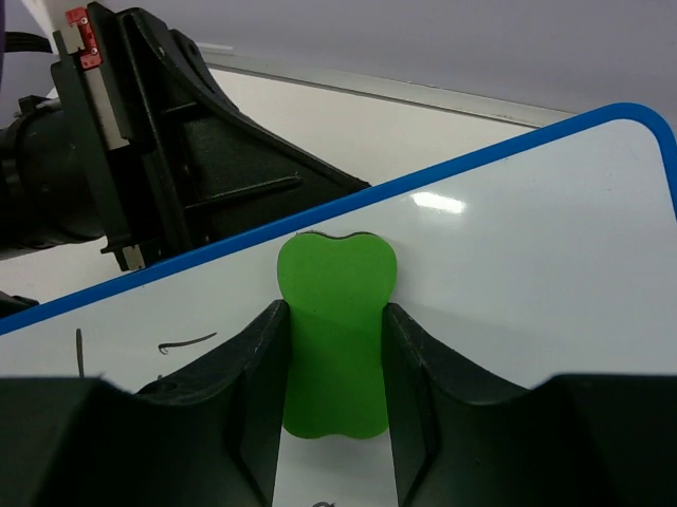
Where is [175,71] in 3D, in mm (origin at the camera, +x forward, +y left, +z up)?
(153, 60, 67)

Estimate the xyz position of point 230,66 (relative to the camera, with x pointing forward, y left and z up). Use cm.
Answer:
(41.9, 10.8, 18.9)

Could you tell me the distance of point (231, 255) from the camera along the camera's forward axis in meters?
0.157

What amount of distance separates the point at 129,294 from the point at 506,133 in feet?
0.933

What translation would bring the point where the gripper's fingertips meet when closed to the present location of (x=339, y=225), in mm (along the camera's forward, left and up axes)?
(3, -4, 28)

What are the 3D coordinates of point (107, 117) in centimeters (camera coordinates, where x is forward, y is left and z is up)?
(14.6, 8.1, 4.8)

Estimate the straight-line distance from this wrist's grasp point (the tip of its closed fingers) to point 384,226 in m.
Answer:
0.035

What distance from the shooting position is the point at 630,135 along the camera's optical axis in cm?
14.9

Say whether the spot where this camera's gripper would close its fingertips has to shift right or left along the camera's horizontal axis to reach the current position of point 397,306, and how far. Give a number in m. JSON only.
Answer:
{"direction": "right", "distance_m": 0.022}

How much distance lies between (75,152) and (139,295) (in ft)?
0.194

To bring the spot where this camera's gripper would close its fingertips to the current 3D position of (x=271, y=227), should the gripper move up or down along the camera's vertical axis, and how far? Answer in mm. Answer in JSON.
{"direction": "up", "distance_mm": 28}

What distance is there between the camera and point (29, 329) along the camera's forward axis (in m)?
0.158

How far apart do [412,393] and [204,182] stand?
123 millimetres

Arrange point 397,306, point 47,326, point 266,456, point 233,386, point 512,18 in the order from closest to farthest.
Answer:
point 233,386 < point 266,456 < point 397,306 < point 47,326 < point 512,18

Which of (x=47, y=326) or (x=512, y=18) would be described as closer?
(x=47, y=326)

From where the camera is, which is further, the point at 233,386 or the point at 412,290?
the point at 412,290

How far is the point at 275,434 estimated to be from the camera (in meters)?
0.113

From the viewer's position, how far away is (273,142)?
0.538ft

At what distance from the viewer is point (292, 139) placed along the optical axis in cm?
35.2

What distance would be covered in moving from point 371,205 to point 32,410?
0.129 m

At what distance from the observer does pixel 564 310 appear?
14.3 centimetres

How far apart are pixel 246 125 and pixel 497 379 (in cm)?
13.0

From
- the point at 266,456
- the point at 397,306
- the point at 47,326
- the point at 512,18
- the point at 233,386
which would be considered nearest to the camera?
the point at 233,386

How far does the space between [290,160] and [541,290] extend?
0.345 ft

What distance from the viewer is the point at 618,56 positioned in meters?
0.294

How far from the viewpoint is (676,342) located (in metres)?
0.139
